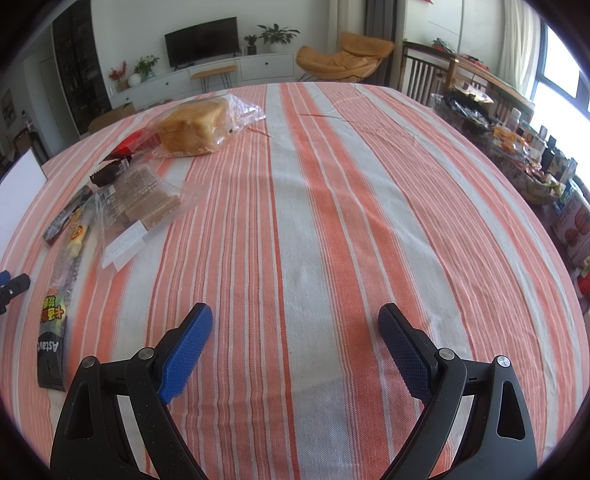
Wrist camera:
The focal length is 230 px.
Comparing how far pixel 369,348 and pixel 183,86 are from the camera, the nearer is pixel 369,348.
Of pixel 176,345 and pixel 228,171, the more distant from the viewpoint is pixel 228,171.
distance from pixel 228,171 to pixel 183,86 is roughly 2.674m
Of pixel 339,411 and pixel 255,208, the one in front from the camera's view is pixel 339,411.
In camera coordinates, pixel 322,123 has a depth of 0.256m.
